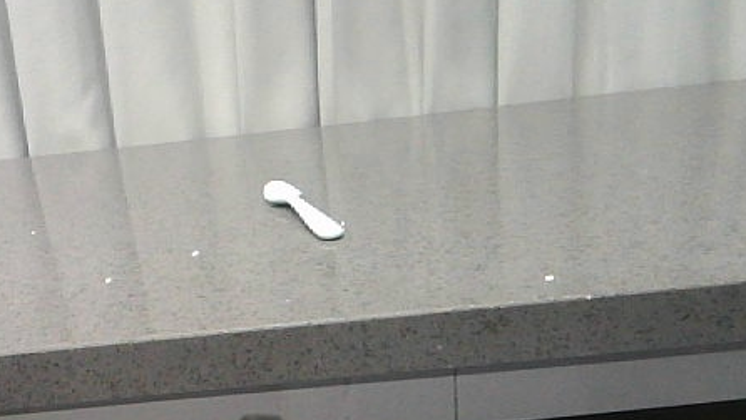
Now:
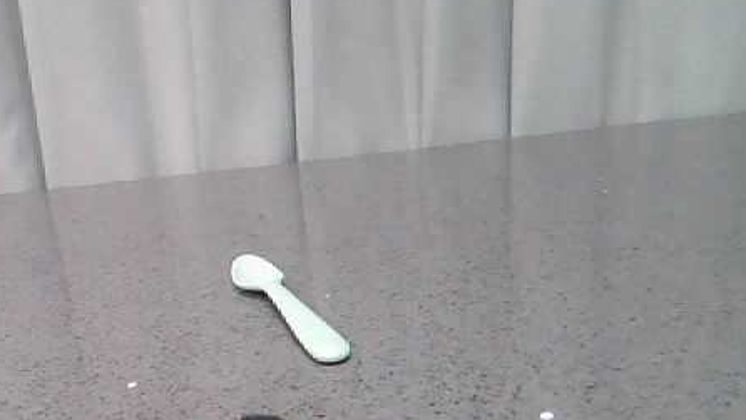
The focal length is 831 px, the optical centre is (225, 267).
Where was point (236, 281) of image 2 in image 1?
[267, 198]
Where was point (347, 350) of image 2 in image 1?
[342, 232]
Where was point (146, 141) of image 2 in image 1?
[197, 109]
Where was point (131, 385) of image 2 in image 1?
[194, 254]
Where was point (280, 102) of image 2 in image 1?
[306, 77]
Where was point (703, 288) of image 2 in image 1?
[598, 195]
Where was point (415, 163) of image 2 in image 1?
[415, 125]
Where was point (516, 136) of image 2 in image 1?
[501, 105]
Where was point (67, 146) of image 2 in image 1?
[134, 113]
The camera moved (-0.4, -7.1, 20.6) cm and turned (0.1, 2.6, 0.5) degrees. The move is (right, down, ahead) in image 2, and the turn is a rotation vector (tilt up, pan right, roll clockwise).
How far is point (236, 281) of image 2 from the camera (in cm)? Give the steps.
In image 1: (267, 198)
Lens distortion: small
With the camera's turn undone = (267, 198) rotated by (-0.1, -2.6, -0.5) degrees = (229, 199)
Parallax in y = 199 - 281 = -82 px
Pixels from centre = 199 - 267 = -68 px
Depth = (focal length × move down - pixels from centre × move ahead) / parallax = (831 × (-7.1) - (-68) × 20.6) / (-82) = (-5900.1 - (-1400.8)) / (-82) = -4499.3 / (-82) = 54.9 cm
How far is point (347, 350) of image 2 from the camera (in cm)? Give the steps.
In image 1: (342, 232)
Lens distortion: small
With the camera's turn undone = (342, 232) rotated by (-0.1, -2.6, -0.5) degrees = (303, 233)
Parallax in y = 233 - 350 = -117 px
Pixels from centre = 233 - 267 = -34 px
Depth = (focal length × move down - pixels from centre × move ahead) / parallax = (831 × (-7.1) - (-34) × 20.6) / (-117) = (-5900.1 - (-700.4)) / (-117) = -5199.7 / (-117) = 44.4 cm
